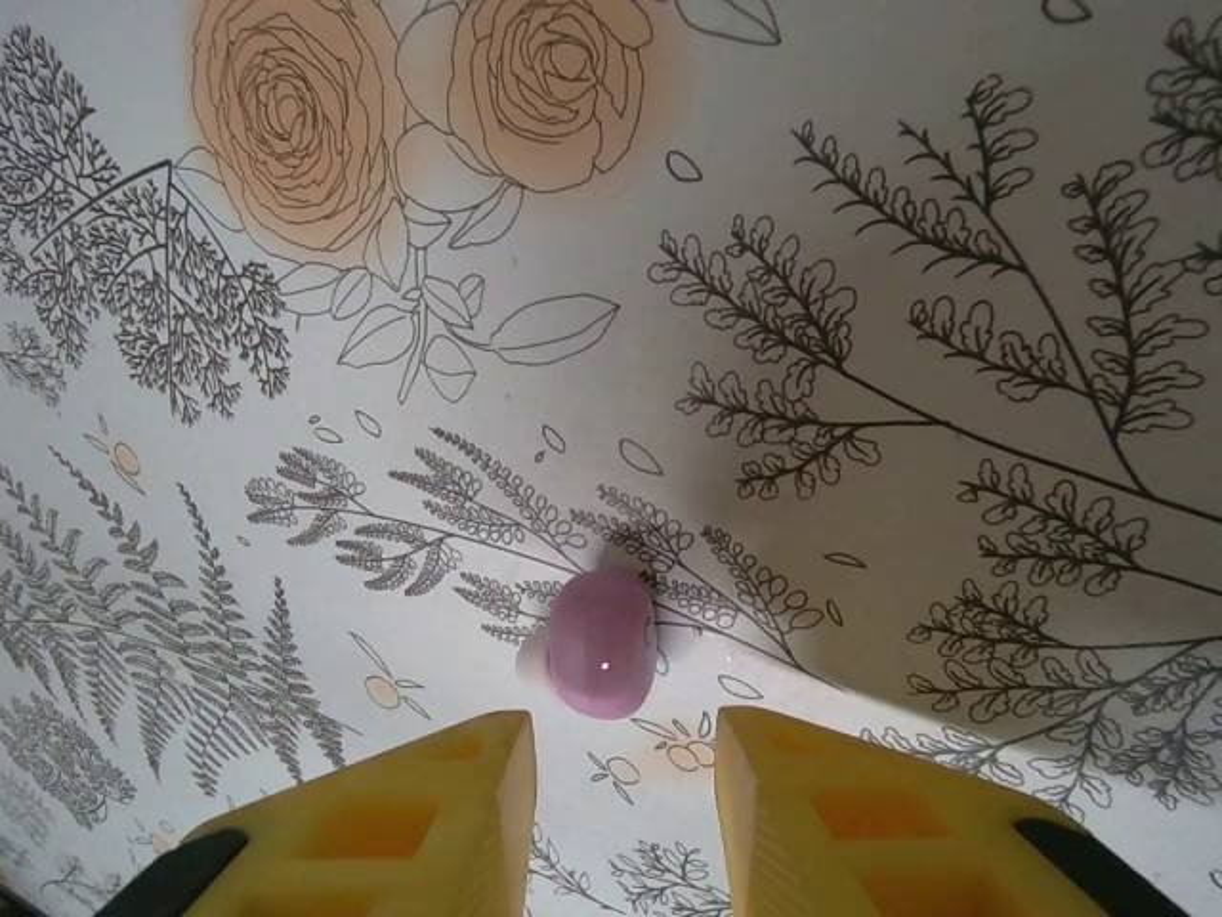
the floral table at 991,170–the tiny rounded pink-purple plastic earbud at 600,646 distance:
7.3 centimeters
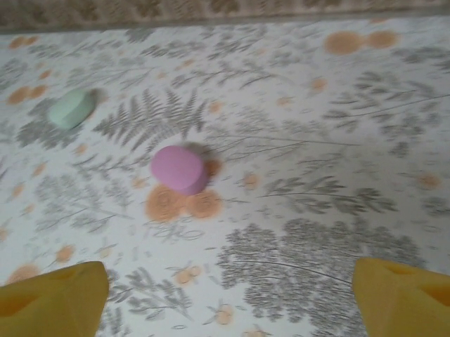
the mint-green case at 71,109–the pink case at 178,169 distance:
19.6 centimeters
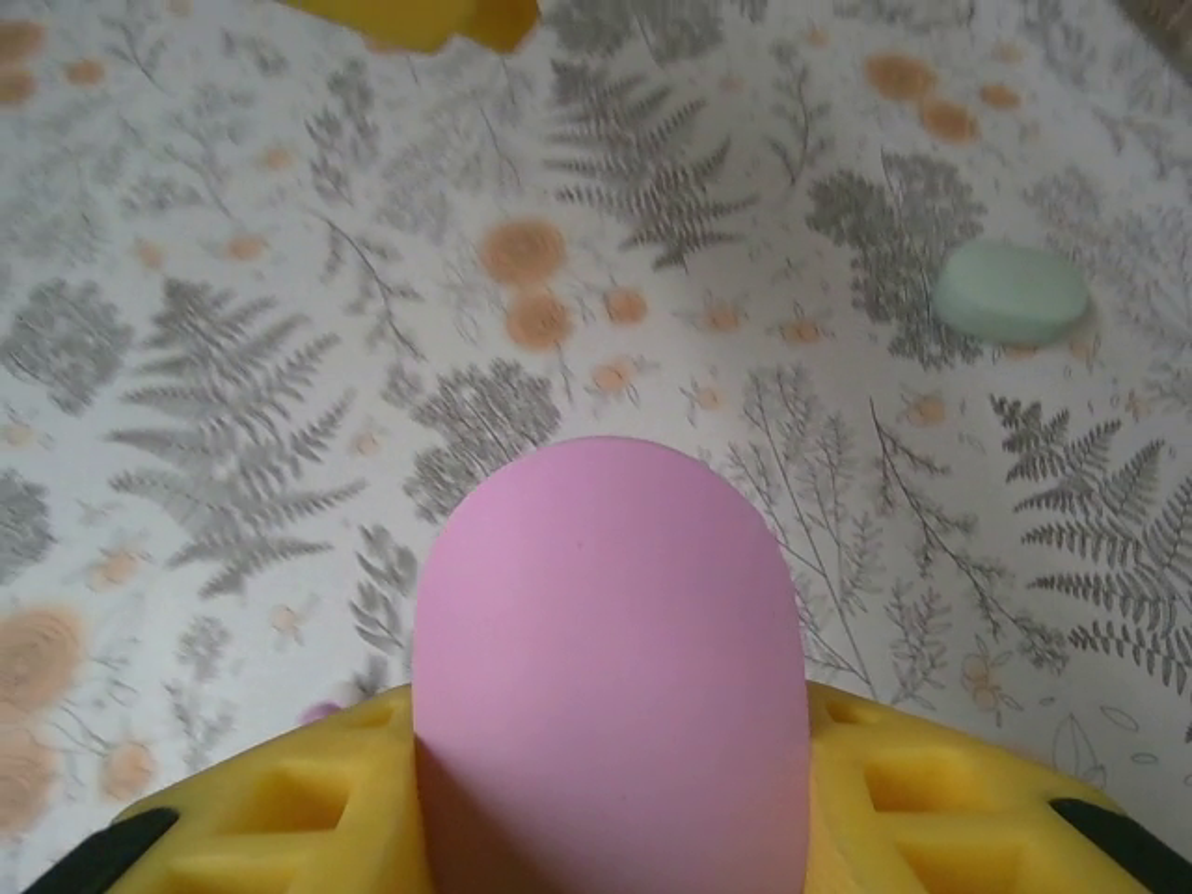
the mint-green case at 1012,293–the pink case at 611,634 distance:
29.9 centimeters
